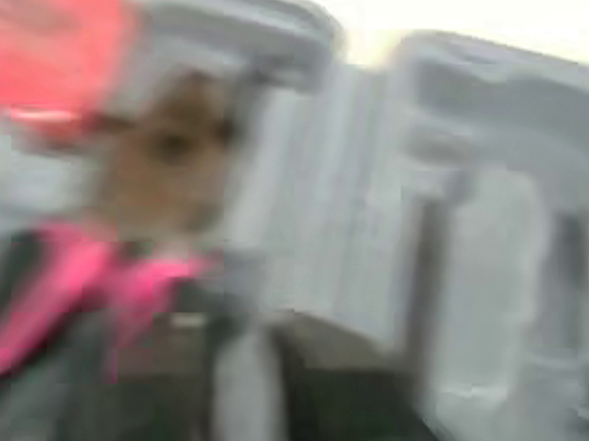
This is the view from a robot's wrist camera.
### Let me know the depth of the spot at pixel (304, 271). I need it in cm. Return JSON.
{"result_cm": 17}

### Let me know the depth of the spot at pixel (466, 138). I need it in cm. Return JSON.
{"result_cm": 22}

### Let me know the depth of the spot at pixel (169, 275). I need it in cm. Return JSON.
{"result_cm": 16}

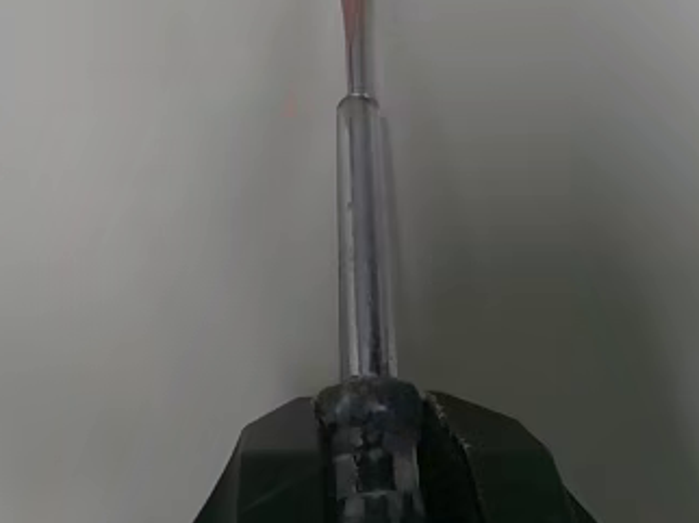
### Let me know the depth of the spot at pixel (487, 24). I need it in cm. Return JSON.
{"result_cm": 12}

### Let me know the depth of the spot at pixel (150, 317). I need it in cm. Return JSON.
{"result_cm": 10}

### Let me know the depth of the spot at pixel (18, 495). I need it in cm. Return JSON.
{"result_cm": 10}

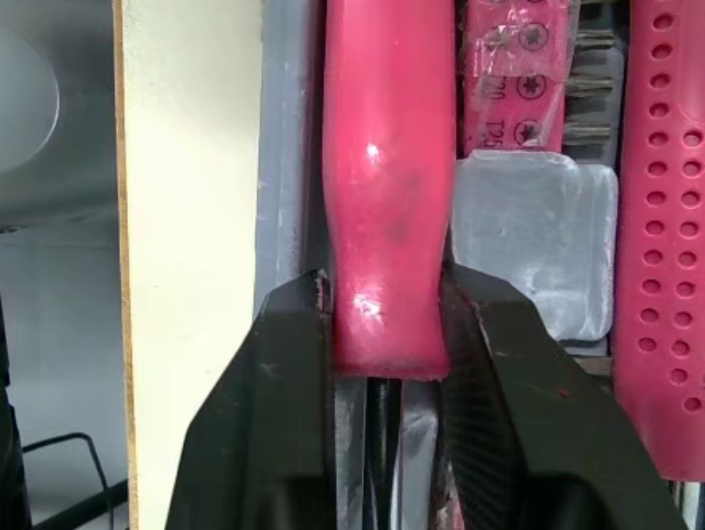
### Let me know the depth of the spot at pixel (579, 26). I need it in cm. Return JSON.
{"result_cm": 10}

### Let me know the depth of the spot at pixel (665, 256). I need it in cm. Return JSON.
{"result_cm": 10}

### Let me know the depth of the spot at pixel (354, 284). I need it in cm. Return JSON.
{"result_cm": 9}

